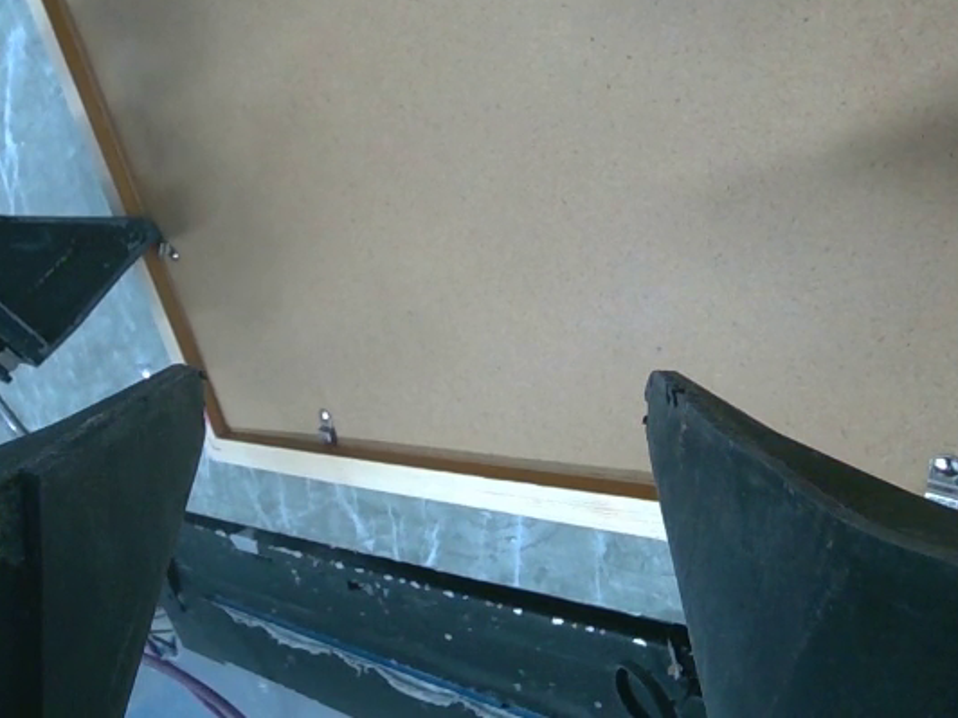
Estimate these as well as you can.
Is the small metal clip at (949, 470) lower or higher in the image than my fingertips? lower
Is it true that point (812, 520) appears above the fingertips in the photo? no
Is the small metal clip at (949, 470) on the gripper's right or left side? right
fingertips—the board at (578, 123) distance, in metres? 0.113
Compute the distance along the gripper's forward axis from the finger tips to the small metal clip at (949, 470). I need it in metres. 0.011
